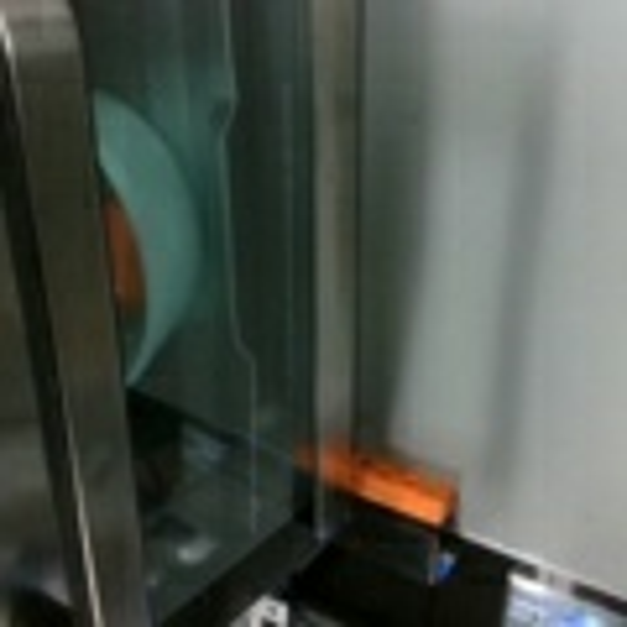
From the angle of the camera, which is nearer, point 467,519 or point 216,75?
point 216,75

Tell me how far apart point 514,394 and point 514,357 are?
1.8 cm

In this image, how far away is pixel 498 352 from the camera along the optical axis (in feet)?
1.16

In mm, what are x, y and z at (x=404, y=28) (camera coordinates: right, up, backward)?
(27, 127, -327)

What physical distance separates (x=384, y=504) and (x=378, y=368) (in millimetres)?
70

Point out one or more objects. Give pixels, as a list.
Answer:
- bowl (148, 248)

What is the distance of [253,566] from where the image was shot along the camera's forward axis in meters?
0.35

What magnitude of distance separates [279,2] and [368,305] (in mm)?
142

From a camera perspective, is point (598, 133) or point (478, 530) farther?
point (478, 530)

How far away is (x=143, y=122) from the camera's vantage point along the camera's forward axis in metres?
0.28

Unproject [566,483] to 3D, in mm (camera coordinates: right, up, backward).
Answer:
(103, -66, -360)

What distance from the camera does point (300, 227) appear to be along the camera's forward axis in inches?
13.69

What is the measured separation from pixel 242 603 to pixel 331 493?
0.07m

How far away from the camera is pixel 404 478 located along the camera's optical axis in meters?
0.40

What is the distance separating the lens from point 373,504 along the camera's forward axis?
40.2cm

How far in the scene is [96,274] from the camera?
0.18 m

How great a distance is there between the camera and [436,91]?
1.075 feet
